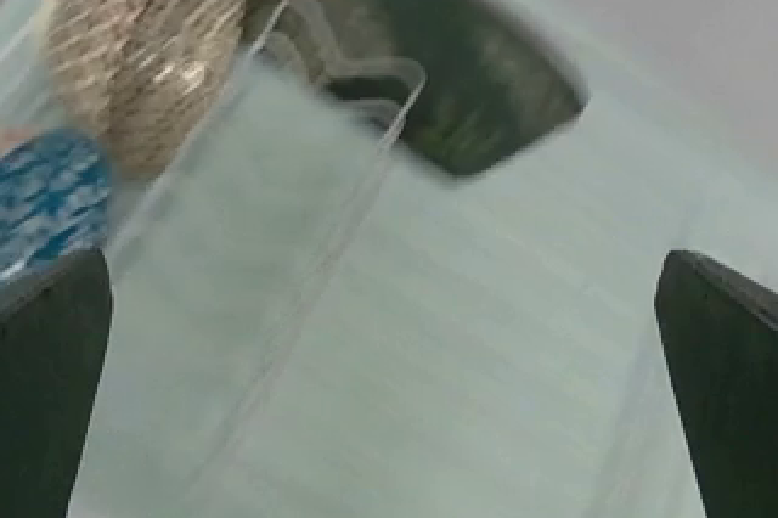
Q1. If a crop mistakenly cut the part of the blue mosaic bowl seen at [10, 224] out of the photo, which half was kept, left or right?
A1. right

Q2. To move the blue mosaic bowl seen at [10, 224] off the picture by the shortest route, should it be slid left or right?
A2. left

